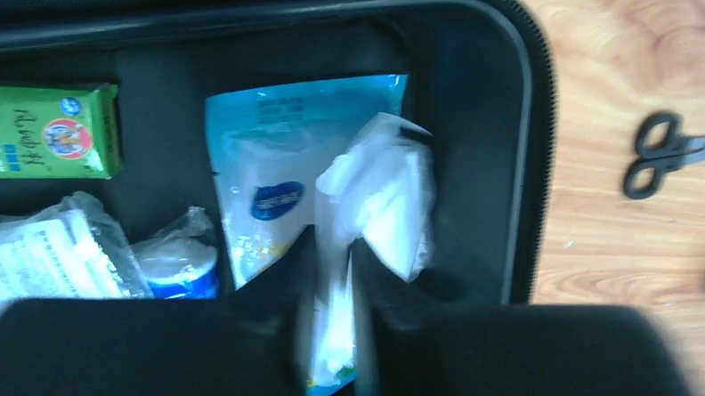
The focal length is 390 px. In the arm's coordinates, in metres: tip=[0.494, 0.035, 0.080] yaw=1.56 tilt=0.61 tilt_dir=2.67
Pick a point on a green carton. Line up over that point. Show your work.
Green carton: at (29, 131)
Going straight down, the gripper lands at: (320, 215)
Error right in the picture ~ -0.103 m
Error up in the picture ~ 0.039 m
Picture right, in the arm's axes = (cos(yaw), sin(yaw)) = (cos(1.56), sin(1.56)) = (0.011, 1.000)
Picture up, in the arm's axes = (-sin(yaw), cos(yaw)) = (-1.000, 0.011)
Move = error right * picture right + error up * picture up = -0.103 * (0.011, 1.000) + 0.039 * (-1.000, 0.011) = (-0.040, -0.103) m
New position = tip + move = (0.494, 0.035) + (-0.040, -0.103) = (0.454, -0.068) m
Distance to move = sqrt((-0.040)**2 + (-0.103)**2) = 0.110 m
Lined up before the move (within 0.02 m)? 0.110 >= 0.02, so no
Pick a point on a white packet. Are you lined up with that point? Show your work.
White packet: at (382, 196)
Going straight down, the gripper lands at: (320, 215)
Error right in the picture ~ 0.021 m
Error up in the picture ~ 0.013 m
Picture right, in the arm's axes = (cos(yaw), sin(yaw)) = (cos(1.56), sin(1.56)) = (0.011, 1.000)
Picture up, in the arm's axes = (-sin(yaw), cos(yaw)) = (-1.000, 0.011)
Move = error right * picture right + error up * picture up = 0.021 * (0.011, 1.000) + 0.013 * (-1.000, 0.011) = (-0.013, 0.021) m
New position = tip + move = (0.494, 0.035) + (-0.013, 0.021) = (0.481, 0.056) m
Distance to move = sqrt((-0.013)**2 + 0.021**2) = 0.025 m
Lined up (within 0.02 m)? 0.025 >= 0.02, so no
